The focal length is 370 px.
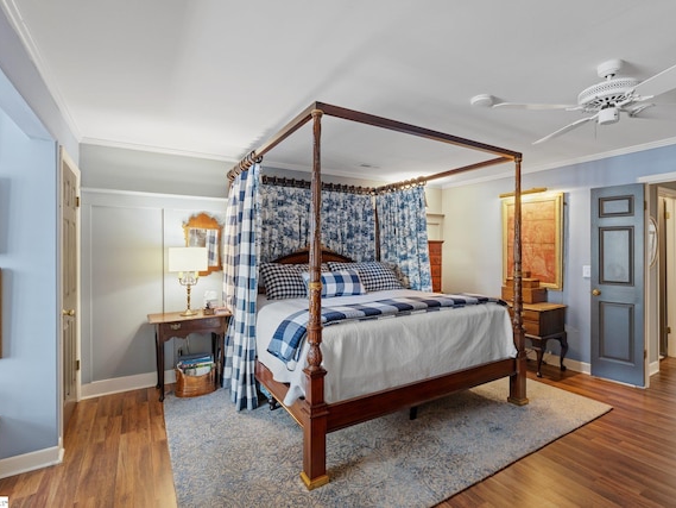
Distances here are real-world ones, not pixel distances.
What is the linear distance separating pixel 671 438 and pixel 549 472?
1187 mm

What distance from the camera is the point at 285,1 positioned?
163 centimetres

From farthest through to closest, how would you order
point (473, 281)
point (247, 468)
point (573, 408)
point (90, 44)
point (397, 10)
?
point (473, 281), point (573, 408), point (247, 468), point (90, 44), point (397, 10)

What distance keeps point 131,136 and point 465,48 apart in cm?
303

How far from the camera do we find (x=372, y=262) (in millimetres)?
4855

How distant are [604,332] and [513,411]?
1687 mm

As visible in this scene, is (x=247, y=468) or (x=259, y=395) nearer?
(x=247, y=468)

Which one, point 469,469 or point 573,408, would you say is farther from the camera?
point 573,408

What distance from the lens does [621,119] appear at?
2929mm

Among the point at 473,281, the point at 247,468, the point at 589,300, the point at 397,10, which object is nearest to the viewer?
the point at 397,10

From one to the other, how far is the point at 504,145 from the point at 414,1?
2559 millimetres

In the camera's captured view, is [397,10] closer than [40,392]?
Yes

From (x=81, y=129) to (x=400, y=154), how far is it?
9.94 feet

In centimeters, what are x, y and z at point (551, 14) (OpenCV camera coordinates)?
(99, -110, 165)

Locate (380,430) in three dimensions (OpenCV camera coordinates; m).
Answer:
(0.33, 1.35, 2.81)

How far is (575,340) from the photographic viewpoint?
4.16 metres

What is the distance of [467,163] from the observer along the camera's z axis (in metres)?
4.55

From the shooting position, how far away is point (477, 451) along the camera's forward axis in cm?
246

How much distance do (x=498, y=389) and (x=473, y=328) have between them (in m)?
1.05

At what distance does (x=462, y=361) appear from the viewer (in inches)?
113

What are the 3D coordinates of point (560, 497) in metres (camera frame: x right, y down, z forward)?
(1.24, 1.36, 2.00)

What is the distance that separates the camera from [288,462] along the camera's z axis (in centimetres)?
240

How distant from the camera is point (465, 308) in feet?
9.89
